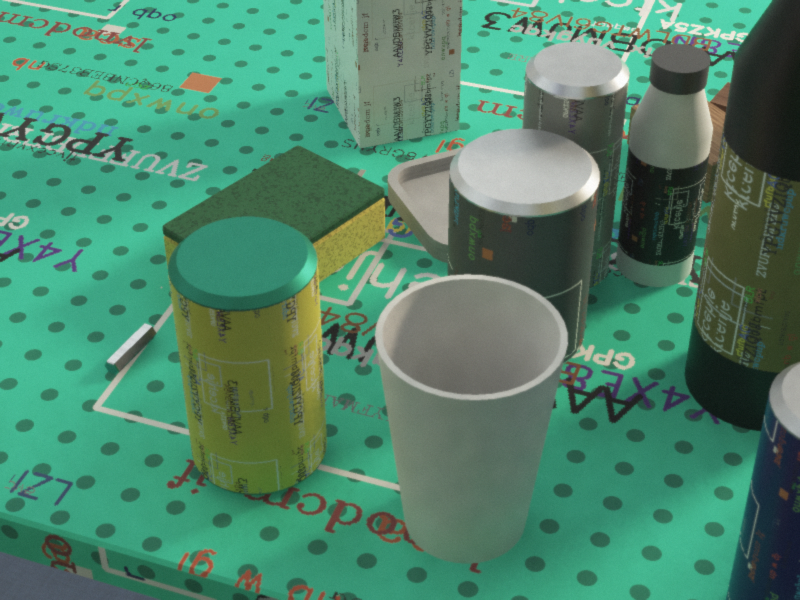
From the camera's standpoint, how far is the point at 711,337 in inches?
28.32

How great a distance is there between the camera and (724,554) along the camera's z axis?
671 millimetres

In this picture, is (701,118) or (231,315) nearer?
(231,315)

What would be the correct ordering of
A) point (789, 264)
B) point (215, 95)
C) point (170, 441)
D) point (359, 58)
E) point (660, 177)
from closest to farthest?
point (789, 264), point (170, 441), point (660, 177), point (359, 58), point (215, 95)

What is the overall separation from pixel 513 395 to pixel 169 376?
0.243m

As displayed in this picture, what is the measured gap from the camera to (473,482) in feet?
2.050

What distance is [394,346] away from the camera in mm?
641

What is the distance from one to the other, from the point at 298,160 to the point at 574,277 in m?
0.206

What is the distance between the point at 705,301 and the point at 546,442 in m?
0.104

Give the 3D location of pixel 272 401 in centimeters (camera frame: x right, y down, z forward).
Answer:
(-5.7, 4.6, 66.0)

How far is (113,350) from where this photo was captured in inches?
30.82

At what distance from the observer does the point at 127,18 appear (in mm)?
1067

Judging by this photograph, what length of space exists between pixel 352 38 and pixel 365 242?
136 millimetres

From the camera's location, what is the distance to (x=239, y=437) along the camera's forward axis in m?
0.672

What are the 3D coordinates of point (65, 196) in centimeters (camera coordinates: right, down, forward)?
(-20.4, -6.3, 89.4)

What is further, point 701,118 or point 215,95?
point 215,95

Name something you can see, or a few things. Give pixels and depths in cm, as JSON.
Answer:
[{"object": "cup", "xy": [465, 437], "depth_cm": 60.4}]

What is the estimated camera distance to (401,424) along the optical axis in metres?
0.620
